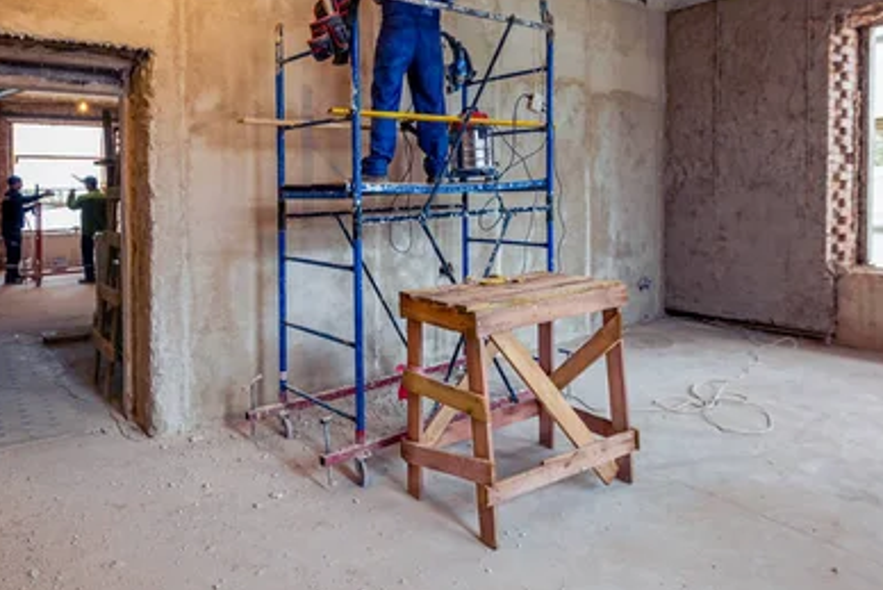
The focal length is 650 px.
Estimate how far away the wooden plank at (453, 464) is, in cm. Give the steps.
Edge pixels: (401, 451), (494, 474)
Actual size ≈ 35.5 cm
Size in the image = sqrt((494 - 401)^2 + (474 - 451)^2) = 96 px
Distance from the camera = focal length * actual size / size in the image = 650 * 35.5 / 96 = 240.4 cm
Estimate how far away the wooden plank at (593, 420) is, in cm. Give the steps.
Edge pixels: (574, 411), (617, 429)
Actual size ≈ 20.4 cm
Size in the image = sqrt((617 - 574)^2 + (429 - 411)^2) = 47 px
Distance from the camera = focal length * actual size / size in the image = 650 * 20.4 / 47 = 282.1 cm
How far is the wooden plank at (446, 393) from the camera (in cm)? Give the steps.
Edge pixels: (402, 389), (491, 400)
Actual size ≈ 33.1 cm
Size in the image = sqrt((491 - 402)^2 + (400 - 389)^2) = 90 px
Distance from the camera = focal length * actual size / size in the image = 650 * 33.1 / 90 = 239.1 cm
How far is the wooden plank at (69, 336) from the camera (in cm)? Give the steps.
Edge pixels: (41, 340), (91, 331)
Actual size ≈ 41.8 cm
Size in the image = sqrt((91 - 41)^2 + (340 - 331)^2) = 51 px
Distance from the camera = focal length * actual size / size in the image = 650 * 41.8 / 51 = 532.7 cm
